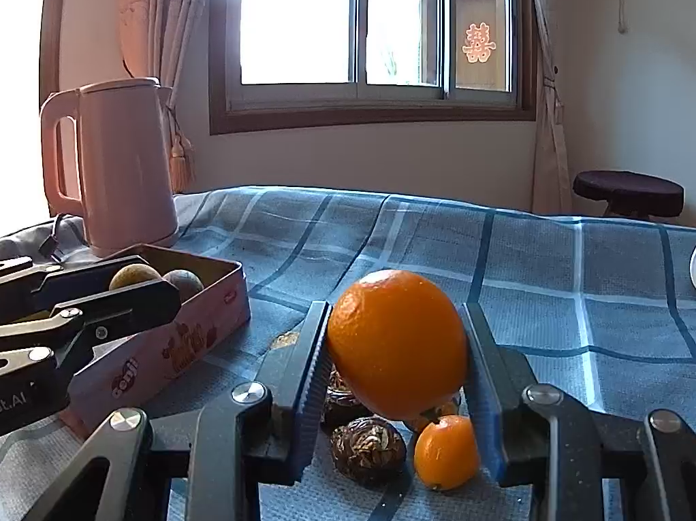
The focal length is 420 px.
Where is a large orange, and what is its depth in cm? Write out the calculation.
Pixel: (396, 337)
Endpoints: (339, 372), (457, 313)
Size in the image = √((457 - 339)² + (372 - 313)²) = 132 px
Real size ≈ 3.2 cm
Depth = focal length × real size / size in the image = 420 × 3.2 / 132 = 10.2 cm
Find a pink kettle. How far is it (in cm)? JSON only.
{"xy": [123, 180], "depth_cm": 45.7}
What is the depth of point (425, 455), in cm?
17.8
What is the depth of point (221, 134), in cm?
123.8
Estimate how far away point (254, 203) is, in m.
0.553
